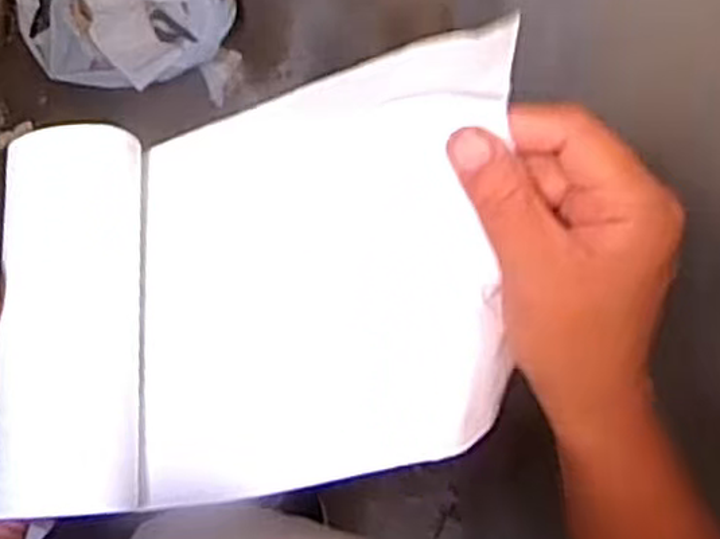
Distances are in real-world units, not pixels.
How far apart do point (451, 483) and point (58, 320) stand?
1.13 meters

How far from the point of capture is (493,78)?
353mm

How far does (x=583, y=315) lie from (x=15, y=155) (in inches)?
11.82

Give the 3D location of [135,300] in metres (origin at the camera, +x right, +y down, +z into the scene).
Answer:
(-0.117, 0.016, 0.459)

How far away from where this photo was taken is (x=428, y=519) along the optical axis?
148.5 cm

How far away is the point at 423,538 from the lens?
1.48 m

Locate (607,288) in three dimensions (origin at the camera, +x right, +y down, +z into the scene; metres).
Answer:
(0.089, 0.007, 0.344)

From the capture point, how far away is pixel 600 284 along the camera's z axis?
34.3 cm

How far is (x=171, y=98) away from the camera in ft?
5.11

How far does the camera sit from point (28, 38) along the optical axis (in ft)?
4.85

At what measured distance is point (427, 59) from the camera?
0.38 m

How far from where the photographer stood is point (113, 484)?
420 millimetres

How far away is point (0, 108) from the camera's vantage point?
1490mm

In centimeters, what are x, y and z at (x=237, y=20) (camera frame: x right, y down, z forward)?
(-21.5, -42.9, 155.0)
